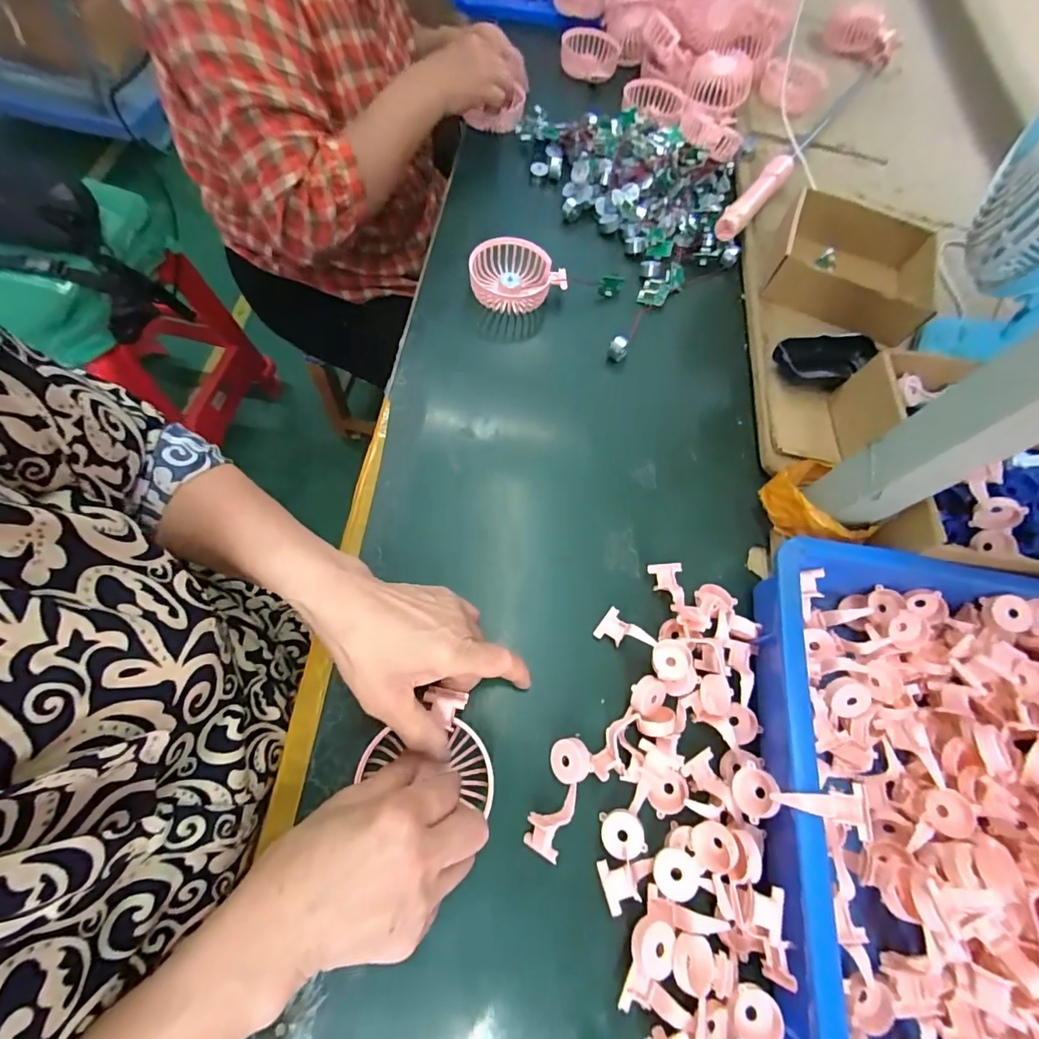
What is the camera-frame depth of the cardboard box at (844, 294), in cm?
54.3
